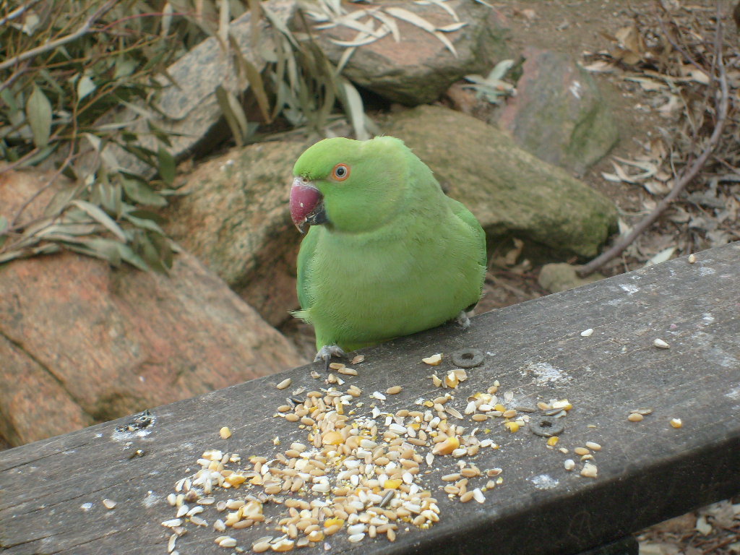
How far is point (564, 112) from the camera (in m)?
2.208
